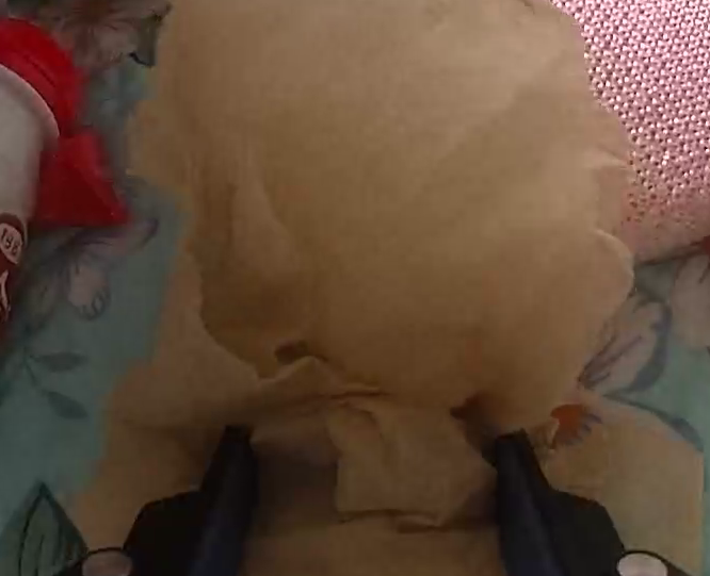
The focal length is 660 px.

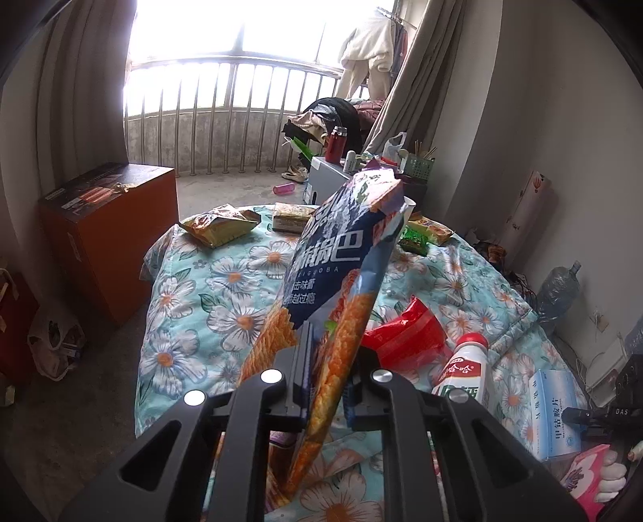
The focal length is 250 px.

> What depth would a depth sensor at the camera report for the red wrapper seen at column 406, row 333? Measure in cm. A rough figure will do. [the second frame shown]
roughly 23 cm
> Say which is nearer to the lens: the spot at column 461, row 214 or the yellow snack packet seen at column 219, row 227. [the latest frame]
the yellow snack packet seen at column 219, row 227
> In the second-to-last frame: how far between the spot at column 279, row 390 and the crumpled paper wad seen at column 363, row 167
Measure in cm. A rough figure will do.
roughly 4 cm
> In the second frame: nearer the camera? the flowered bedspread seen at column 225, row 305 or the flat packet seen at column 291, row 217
the flowered bedspread
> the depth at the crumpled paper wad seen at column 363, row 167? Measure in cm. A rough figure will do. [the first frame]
roughly 9 cm
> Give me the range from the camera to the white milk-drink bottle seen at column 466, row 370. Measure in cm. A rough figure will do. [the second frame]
roughly 18 cm
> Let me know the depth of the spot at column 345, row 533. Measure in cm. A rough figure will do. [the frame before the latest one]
roughly 10 cm
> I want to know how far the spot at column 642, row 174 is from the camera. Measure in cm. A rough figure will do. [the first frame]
roughly 13 cm
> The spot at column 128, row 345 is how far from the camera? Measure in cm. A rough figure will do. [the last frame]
roughly 62 cm
